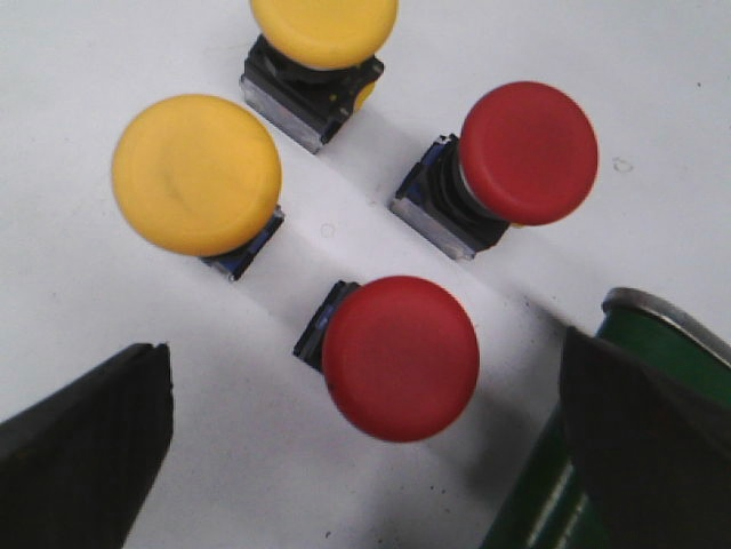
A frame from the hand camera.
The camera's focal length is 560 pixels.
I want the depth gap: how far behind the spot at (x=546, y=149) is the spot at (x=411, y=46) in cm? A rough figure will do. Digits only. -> 8
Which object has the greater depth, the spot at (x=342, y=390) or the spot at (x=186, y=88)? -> spot at (x=186, y=88)
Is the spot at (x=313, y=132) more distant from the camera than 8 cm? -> yes
